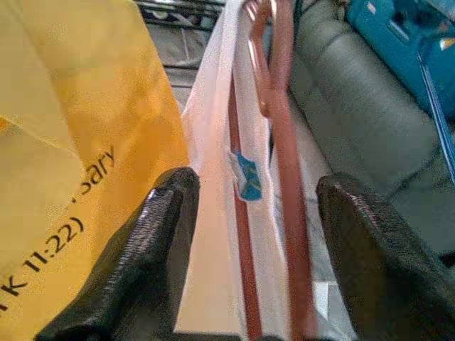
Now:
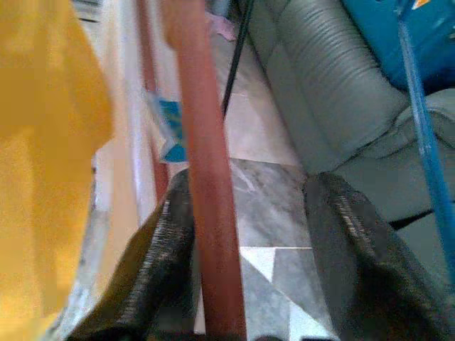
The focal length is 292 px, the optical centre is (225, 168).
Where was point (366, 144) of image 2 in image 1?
[411, 175]
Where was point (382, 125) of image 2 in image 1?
[425, 155]
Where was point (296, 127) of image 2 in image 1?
[338, 163]
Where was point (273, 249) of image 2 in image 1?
[323, 285]
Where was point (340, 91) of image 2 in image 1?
[379, 126]
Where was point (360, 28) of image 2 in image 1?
[393, 69]
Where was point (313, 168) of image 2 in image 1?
hidden
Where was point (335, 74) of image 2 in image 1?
[372, 111]
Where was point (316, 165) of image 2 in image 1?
hidden
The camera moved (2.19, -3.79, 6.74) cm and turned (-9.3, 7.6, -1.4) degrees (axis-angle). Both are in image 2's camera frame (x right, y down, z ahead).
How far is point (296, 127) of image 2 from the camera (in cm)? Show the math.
In image 1: (338, 163)
Lens distortion: small
Corrected for the turn = (338, 163) rotated by (9.3, -7.6, 1.4) degrees = (297, 118)
Shift in y = 118 - 127 = -9 px, too small to triangulate
Estimated depth ≈ 92.2 cm
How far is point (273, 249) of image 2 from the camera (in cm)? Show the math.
In image 1: (323, 285)
Lens distortion: small
Corrected for the turn = (323, 285) rotated by (9.3, -7.6, 1.4) degrees = (276, 232)
Shift in y = 232 - 249 = -17 px
Pixels from centre = 232 - 168 = 64 px
Depth = (focal length * move down - pixels from centre * move ahead) / shift = (292 * (-3.79) - 64 * 6.74) / (-17) = (-1106.68 - 431.36) / (-17) = -1538.04 / (-17) = 90.5 cm
